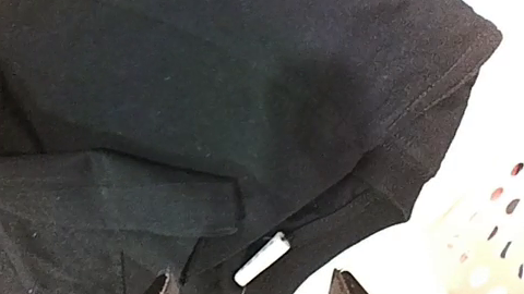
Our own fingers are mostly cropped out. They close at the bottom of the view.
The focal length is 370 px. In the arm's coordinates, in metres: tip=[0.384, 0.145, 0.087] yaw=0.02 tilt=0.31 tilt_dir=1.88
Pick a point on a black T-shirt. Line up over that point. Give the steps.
Black T-shirt: pixel (152, 63)
Spot straight below the gripper: (266, 196)
Gap right in the image ~ -0.050 m
Gap up in the image ~ 0.060 m
Image right, in the arm's axes = (cos(yaw), sin(yaw)) = (cos(0.02), sin(0.02)) = (1.000, 0.020)
Image up, in the arm's axes = (-sin(yaw), cos(yaw)) = (-0.020, 1.000)
Move = gap right * image right + gap up * image up = -0.050 * (1.000, 0.020) + 0.060 * (-0.020, 1.000) = (-0.051, 0.059) m
Target = tip + move = (0.384, 0.145) + (-0.051, 0.059) = (0.333, 0.204) m
Length of the move = sqrt((-0.051)**2 + 0.059**2) = 0.078 m
Already lined up (within 0.02 m)? 0.078 >= 0.02, so no
